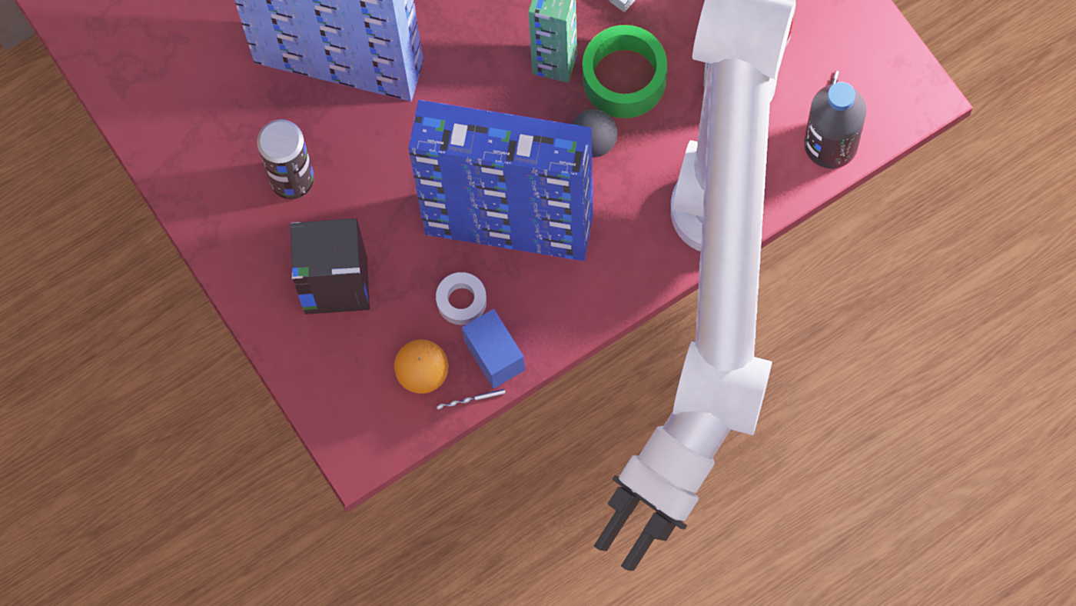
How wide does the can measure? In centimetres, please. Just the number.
5
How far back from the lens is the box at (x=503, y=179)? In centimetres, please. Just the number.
307
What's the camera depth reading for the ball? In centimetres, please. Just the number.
328
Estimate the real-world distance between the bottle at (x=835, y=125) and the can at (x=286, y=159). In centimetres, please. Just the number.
63
